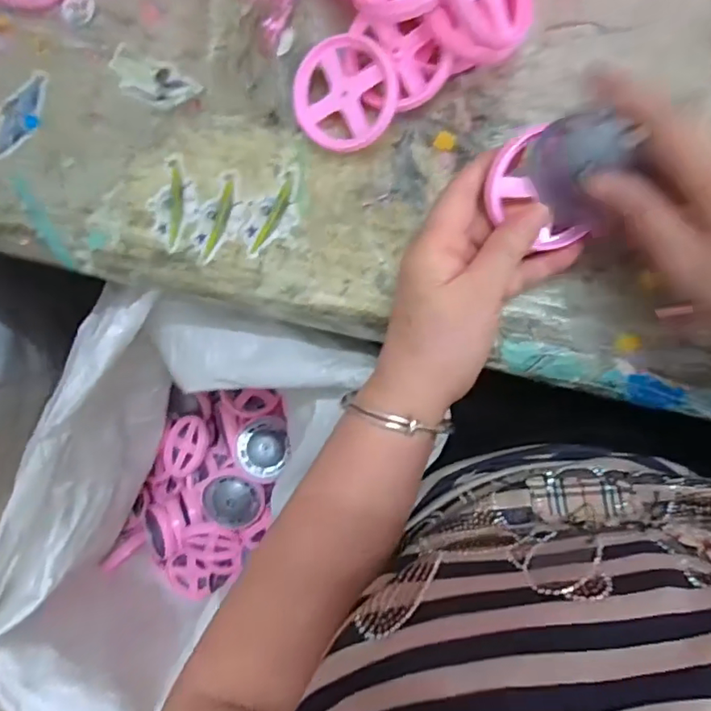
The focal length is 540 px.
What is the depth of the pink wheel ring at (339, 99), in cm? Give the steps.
Edges: (347, 32), (347, 153)
True size: about 7.3 cm
Apparent size = 153 - 32 = 121 px
Distance from the camera = focal length * true size / apparent size = 540 * 7.3 / 121 = 32.6 cm
